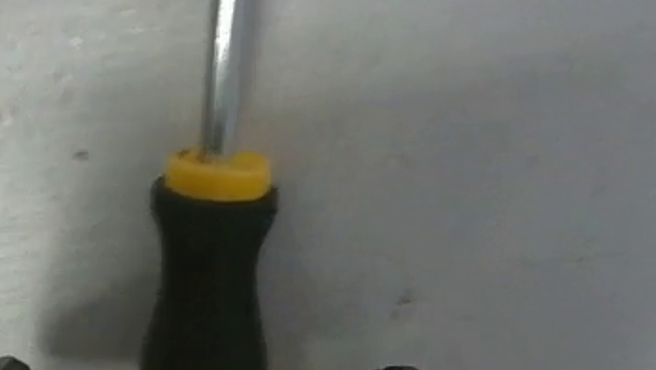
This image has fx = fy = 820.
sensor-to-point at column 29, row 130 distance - 13.3 cm
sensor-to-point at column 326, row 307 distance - 14.8 cm
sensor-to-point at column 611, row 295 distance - 15.1 cm
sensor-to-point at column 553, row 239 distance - 14.7 cm
